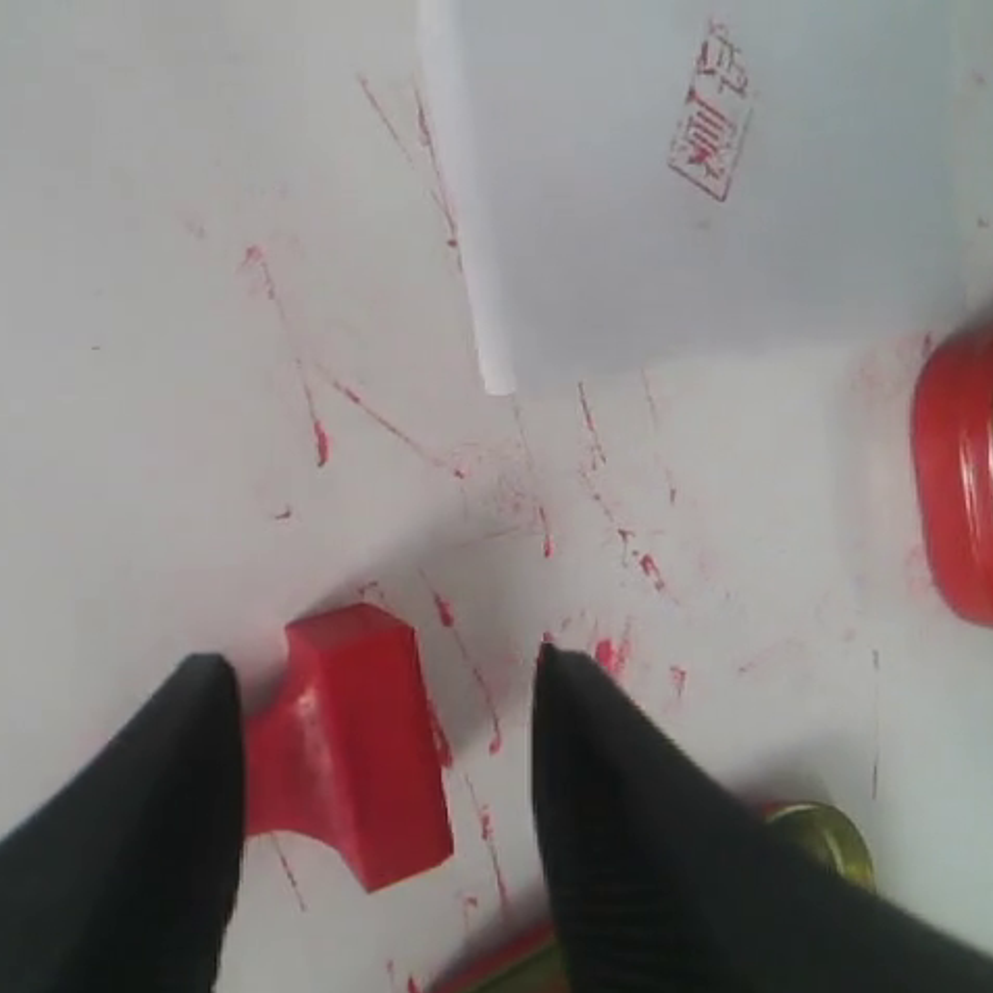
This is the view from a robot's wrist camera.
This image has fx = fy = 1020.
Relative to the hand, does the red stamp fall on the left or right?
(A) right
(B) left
A
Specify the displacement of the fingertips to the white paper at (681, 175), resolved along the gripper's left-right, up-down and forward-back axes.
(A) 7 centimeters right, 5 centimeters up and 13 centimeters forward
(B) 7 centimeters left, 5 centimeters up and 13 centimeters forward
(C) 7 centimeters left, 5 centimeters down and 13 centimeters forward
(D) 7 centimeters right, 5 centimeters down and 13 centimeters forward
A
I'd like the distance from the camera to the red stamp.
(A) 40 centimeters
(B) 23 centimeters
B
